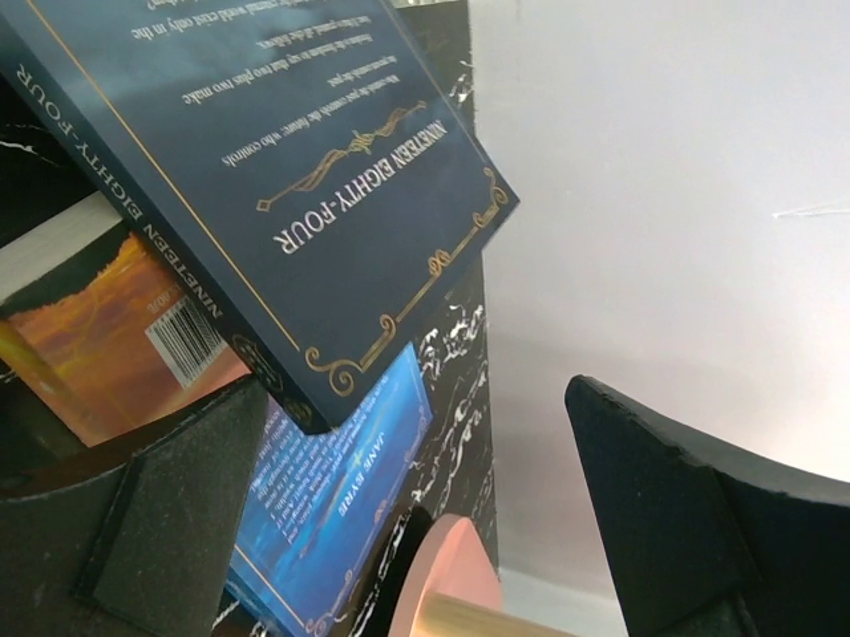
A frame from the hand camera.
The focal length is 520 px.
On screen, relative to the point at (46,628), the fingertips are higher.
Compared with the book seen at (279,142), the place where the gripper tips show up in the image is lower.
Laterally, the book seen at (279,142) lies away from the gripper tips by 40 millimeters to the left.
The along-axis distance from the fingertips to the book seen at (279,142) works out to 51 millimeters.
